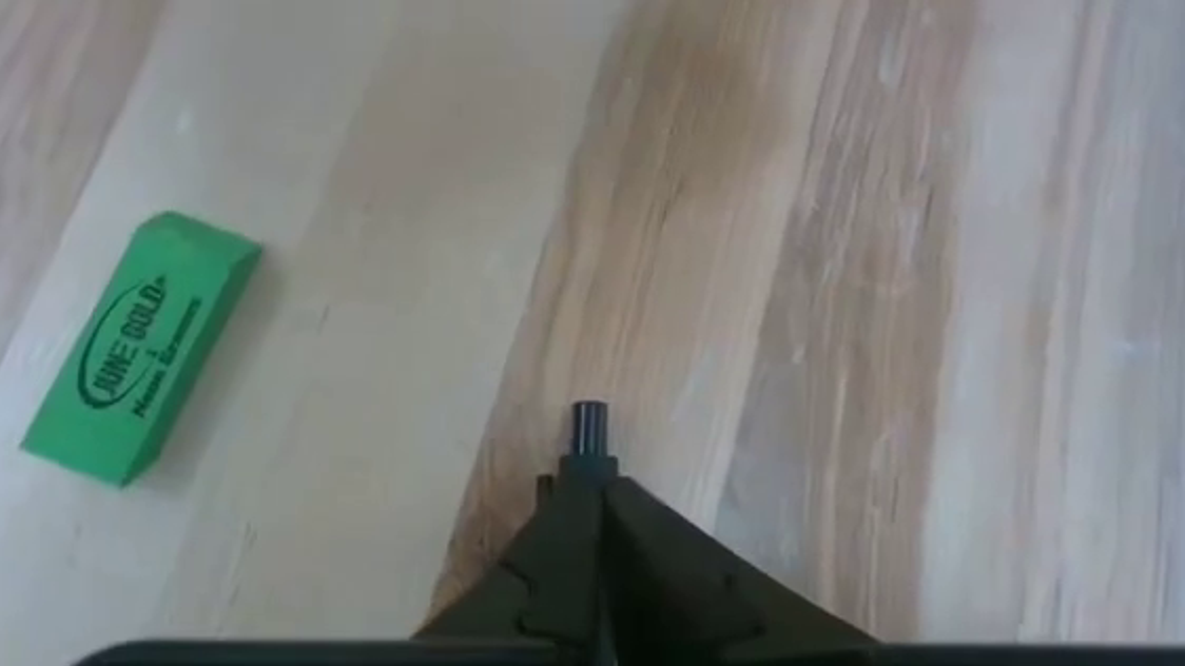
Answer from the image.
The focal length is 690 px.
Input: Does moving the green rectangular eraser at x=142, y=342 a short way to the right in the image take it farther from the thin black pen at x=589, y=428?
Output: No
Input: Using column numbers that increase to the right, is the column of the thin black pen at x=589, y=428 the bigger number compared with the green rectangular eraser at x=142, y=342?
Output: Yes
